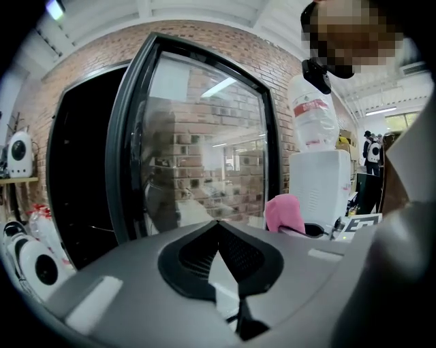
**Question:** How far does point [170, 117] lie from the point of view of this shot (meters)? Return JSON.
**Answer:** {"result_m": 0.153}

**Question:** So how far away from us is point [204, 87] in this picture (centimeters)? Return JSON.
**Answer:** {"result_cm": 18.2}

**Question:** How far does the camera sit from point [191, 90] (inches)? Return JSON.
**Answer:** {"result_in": 6.6}

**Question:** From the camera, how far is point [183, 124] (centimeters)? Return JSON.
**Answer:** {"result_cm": 16.7}

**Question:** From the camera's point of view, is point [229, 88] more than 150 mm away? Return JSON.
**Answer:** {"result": true}

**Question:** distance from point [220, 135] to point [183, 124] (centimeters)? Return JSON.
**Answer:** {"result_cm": 8.0}

